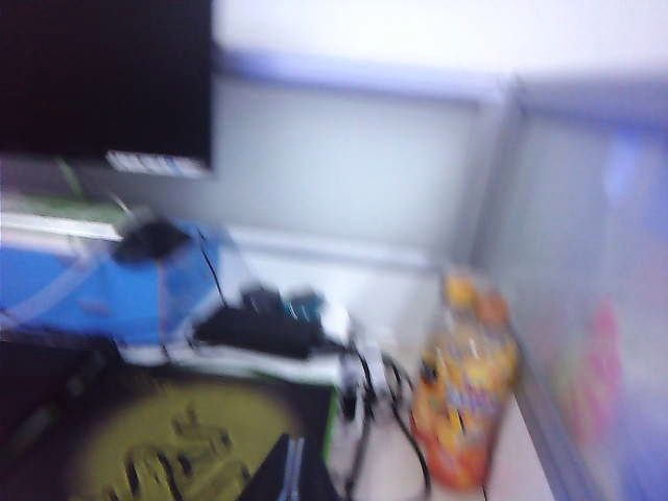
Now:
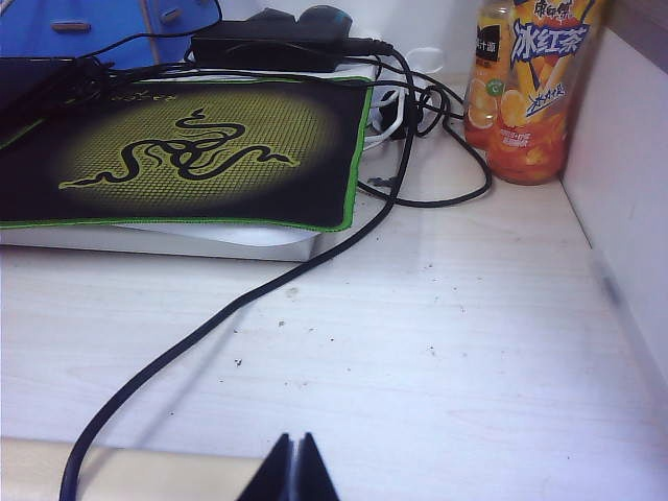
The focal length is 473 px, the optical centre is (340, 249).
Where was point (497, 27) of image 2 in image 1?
[435, 363]
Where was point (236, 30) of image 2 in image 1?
[232, 316]
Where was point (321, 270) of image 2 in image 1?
out of view
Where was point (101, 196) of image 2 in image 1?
out of view
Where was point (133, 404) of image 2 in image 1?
out of view
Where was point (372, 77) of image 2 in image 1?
[337, 376]
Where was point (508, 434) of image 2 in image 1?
out of view
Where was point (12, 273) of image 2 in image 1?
out of view
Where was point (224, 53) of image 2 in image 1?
[220, 337]
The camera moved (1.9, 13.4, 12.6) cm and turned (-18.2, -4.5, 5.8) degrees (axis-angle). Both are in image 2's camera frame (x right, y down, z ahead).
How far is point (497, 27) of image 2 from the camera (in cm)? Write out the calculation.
In image 1: (435, 363)
Lens distortion: small
Without the rotation = (435, 363) rotated by (18.2, 4.5, -5.8) degrees = (476, 199)
Parallax in y = 199 - 27 = 172 px
Pixels from centre = 199 - 249 = -50 px
Depth = (focal length * move down - pixels from centre * move ahead) / parallax = (473 * 13.4 - (-50) * 12.6) / 172 = (6338.2 - (-630)) / 172 = 6968.2 / 172 = 40.5 cm
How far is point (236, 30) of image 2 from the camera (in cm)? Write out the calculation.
In image 1: (232, 316)
Lens distortion: small
Without the rotation = (232, 316) rotated by (18.2, 4.5, -5.8) degrees = (270, 173)
Parallax in y = 173 - 30 = 143 px
Pixels from centre = 173 - 249 = -76 px
Depth = (focal length * move down - pixels from centre * move ahead) / parallax = (473 * 13.4 - (-76) * 12.6) / 143 = (6338.2 - (-957.6)) / 143 = 7295.8 / 143 = 51.0 cm
